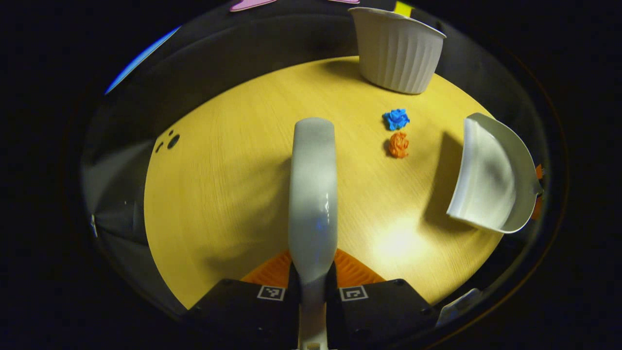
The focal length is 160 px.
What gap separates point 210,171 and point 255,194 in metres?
0.103

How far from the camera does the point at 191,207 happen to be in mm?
198

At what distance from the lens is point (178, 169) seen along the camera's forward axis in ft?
0.775

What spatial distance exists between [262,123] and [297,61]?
0.288 m

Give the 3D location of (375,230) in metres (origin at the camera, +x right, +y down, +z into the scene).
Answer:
(0.075, 0.069, 0.161)

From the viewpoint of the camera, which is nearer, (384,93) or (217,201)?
(217,201)

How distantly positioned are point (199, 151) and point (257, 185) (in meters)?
0.168

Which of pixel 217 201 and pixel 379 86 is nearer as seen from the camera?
pixel 217 201

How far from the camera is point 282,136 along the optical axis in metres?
0.229

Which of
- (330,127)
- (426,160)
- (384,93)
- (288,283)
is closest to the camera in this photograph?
(288,283)

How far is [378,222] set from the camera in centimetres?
16.4

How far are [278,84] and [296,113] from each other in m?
0.139

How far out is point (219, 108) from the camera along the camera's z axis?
0.291 meters

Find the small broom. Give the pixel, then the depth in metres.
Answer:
(313, 194), 0.111 metres

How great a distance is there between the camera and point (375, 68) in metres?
0.221

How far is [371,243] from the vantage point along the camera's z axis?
0.509ft

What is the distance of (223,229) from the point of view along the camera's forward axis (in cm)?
17.9

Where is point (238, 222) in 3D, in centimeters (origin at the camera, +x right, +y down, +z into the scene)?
(-9.5, 6.6, 18.1)
